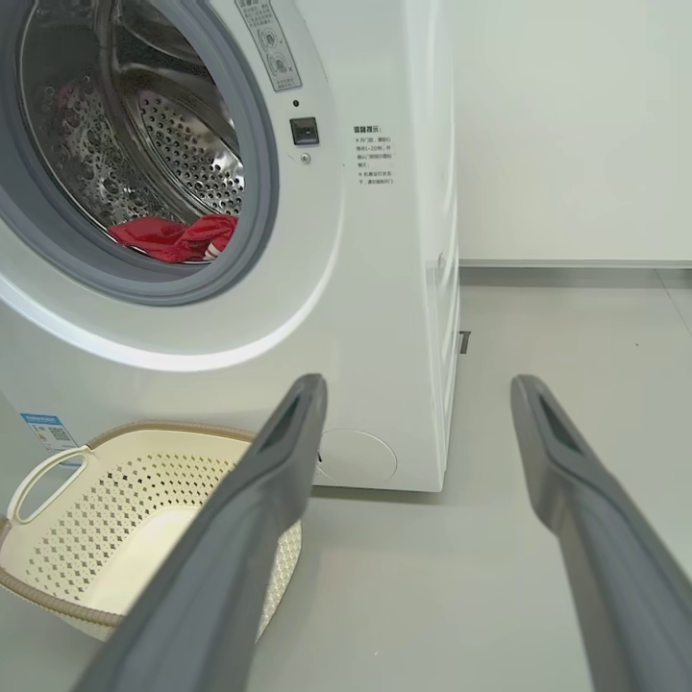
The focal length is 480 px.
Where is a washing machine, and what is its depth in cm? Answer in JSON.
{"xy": [12, 123], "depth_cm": 45.3}
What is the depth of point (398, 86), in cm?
32.8
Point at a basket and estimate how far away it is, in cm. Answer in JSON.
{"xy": [73, 556], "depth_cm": 51.4}
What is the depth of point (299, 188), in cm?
39.7
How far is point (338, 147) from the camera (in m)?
0.369
